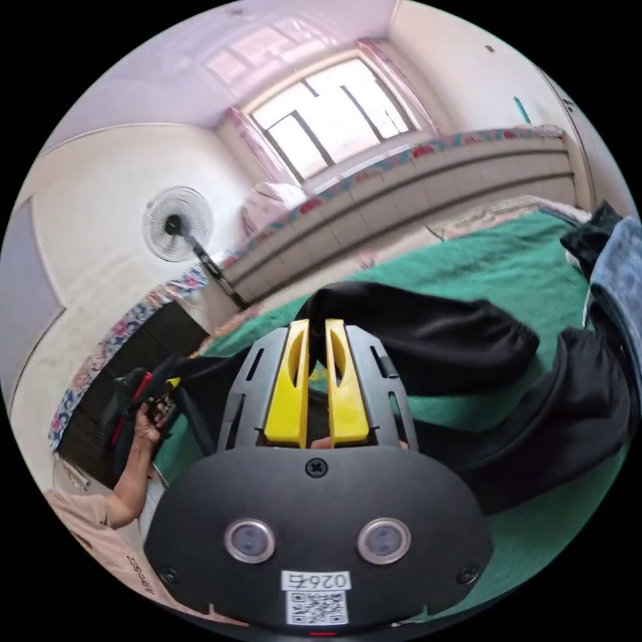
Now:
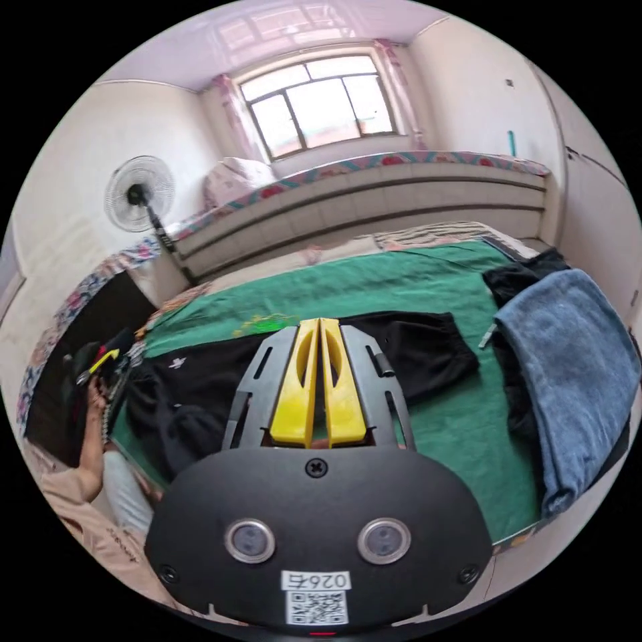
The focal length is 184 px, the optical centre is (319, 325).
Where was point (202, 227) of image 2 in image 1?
[246, 252]
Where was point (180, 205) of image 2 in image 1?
[222, 235]
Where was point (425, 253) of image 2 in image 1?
[491, 232]
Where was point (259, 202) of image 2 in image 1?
[299, 218]
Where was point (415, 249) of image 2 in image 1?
[479, 231]
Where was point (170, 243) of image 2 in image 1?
[217, 270]
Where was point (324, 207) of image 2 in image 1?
[365, 213]
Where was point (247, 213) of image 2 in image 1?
[288, 232]
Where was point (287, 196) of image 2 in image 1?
[327, 207]
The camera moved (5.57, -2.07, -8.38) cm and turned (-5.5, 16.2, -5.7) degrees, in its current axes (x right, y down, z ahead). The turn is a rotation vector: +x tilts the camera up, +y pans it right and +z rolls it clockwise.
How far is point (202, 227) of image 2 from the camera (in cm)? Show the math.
In image 1: (246, 252)
Lens distortion: too large to triangulate
Estimated depth ~ 137.0 cm
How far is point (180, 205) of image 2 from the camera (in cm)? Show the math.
In image 1: (222, 235)
Lens distortion: too large to triangulate
Estimated depth ~ 159.0 cm
